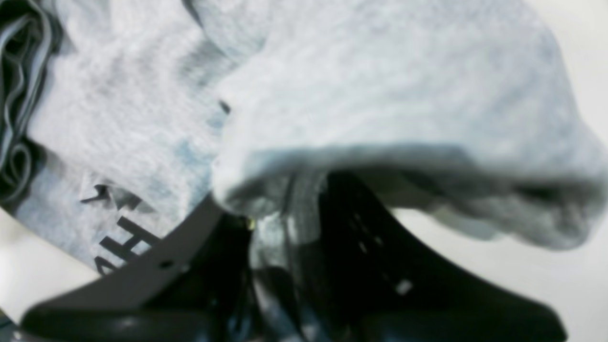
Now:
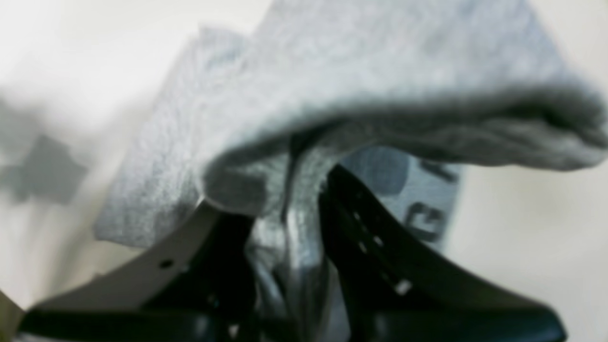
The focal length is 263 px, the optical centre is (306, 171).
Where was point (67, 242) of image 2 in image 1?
out of view
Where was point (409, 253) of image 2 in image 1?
on the gripper
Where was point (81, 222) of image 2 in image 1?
out of view
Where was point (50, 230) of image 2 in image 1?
out of view
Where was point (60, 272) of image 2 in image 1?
out of view
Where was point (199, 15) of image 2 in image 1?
out of view
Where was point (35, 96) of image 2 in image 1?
out of view
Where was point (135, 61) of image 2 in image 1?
out of view
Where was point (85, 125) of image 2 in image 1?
out of view
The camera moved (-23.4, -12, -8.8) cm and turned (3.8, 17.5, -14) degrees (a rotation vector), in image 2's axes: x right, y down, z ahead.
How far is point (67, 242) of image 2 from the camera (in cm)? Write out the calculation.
In image 1: out of view, so can't triangulate
Depth by eye ~ 18.7 cm
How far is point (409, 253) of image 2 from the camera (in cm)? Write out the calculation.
In image 1: it moves with the camera, so can't triangulate
Depth by eye ~ 6.2 cm
